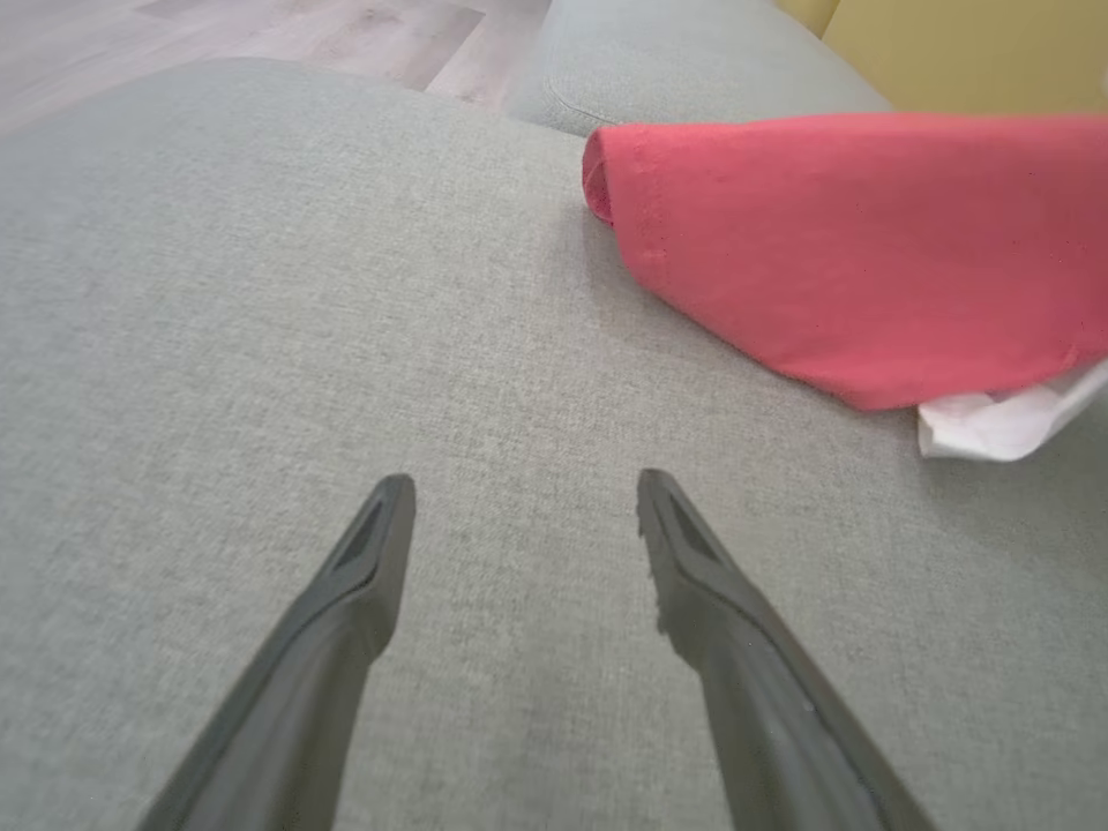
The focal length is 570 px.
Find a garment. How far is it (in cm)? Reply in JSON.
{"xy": [925, 257], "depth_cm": 19.5}
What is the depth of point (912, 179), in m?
0.185
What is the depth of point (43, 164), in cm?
22.7
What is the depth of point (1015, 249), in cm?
18.6
